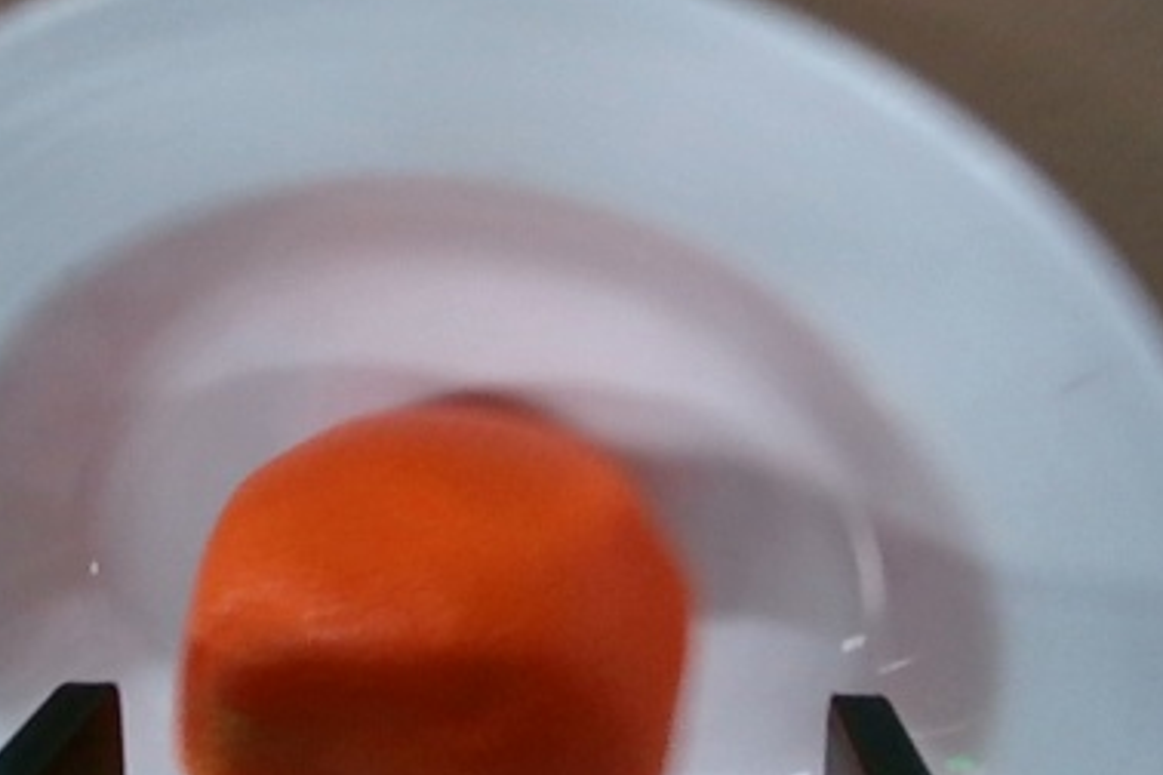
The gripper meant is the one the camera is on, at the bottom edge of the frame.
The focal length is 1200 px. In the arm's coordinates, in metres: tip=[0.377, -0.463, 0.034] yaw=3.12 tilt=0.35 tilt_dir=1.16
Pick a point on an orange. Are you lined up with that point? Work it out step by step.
Orange: at (429, 671)
Spot straight below the gripper: (476, 759)
Offset right in the picture ≈ -0.002 m
Offset up in the picture ≈ 0.028 m
Picture right, in the arm's axes = (cos(yaw), sin(yaw)) = (cos(3.12), sin(3.12)) = (-1.000, 0.022)
Picture up, in the arm's axes = (-sin(yaw), cos(yaw)) = (-0.022, -1.000)
Move = offset right × picture right + offset up × picture up = -0.002 × (-1.000, 0.022) + 0.028 × (-0.022, -1.000) = (0.001, -0.028) m
New position = tip + move = (0.377, -0.463) + (0.001, -0.028) = (0.378, -0.491) m
Length of the move = √(0.001² + (-0.028)²) = 0.028 m
Lined up (within 0.02 m)? 0.028 ≥ 0.02, so no
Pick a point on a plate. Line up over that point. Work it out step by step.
Plate: at (238, 195)
Spot straight below the gripper: (476, 759)
Offset right in the picture ≈ -0.031 m
Offset up in the picture ≈ 0.075 m
Picture right, in the arm's axes = (cos(yaw), sin(yaw)) = (cos(3.12), sin(3.12)) = (-1.000, 0.022)
Picture up, in the arm's axes = (-sin(yaw), cos(yaw)) = (-0.022, -1.000)
Move = offset right × picture right + offset up × picture up = -0.031 × (-1.000, 0.022) + 0.075 × (-0.022, -1.000) = (0.029, -0.076) m
New position = tip + move = (0.377, -0.463) + (0.029, -0.076) = (0.406, -0.539) m
Length of the move = √(0.029² + (-0.076)²) = 0.081 m
Lined up before moving (within 0.02 m)? 0.081 ≥ 0.02, so no
